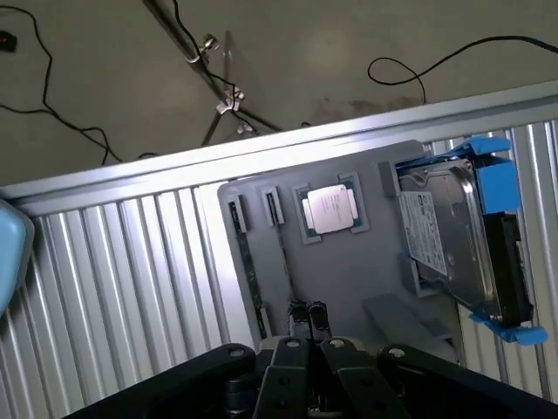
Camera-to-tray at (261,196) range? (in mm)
The z-distance from the camera to the tray at (261,196) is 337 millimeters.
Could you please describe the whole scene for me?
A grey holder plate sits on a ribbed metal surface, carrying a silver processor, narrow upright parts in slots and a hard drive with blue fittings. A black gripper reaches in from the bottom edge. Beyond the metal surface, black cables and the legs of a metal stand can be seen on a plain floor.
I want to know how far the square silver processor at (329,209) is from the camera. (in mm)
The camera's distance to the square silver processor at (329,209) comes out to 323 millimeters.
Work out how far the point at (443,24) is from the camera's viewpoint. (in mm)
The point at (443,24) sits 1182 millimeters from the camera.
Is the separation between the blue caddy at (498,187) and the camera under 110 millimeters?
no
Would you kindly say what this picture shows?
The picture shows a black gripper over a grey plate that holds computer parts on a ribbed metal surface.
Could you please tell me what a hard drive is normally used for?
Storing computer data.
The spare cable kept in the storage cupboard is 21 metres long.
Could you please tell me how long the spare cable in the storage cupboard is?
21 metres.
